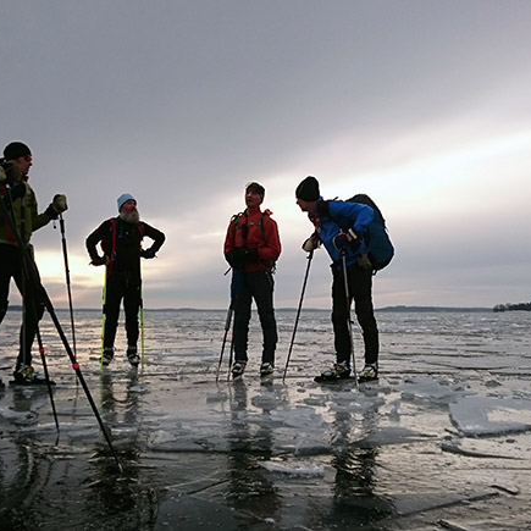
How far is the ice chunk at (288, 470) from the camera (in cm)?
246.3
